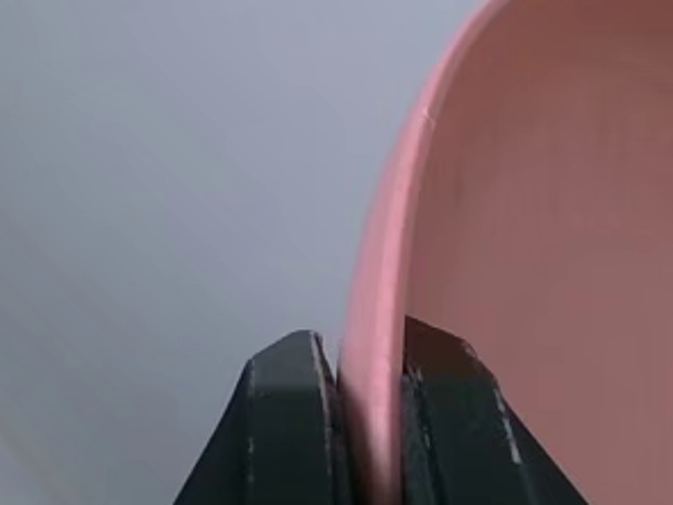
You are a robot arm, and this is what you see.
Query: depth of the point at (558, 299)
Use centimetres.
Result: Approximately 15.0cm
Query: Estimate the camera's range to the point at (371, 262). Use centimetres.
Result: Approximately 8.8cm
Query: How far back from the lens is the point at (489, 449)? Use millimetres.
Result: Approximately 70mm
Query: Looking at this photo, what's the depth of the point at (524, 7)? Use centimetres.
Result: Approximately 13.5cm
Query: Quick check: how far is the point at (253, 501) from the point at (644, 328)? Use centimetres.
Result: Approximately 11.9cm
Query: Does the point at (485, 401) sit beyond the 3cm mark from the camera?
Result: Yes
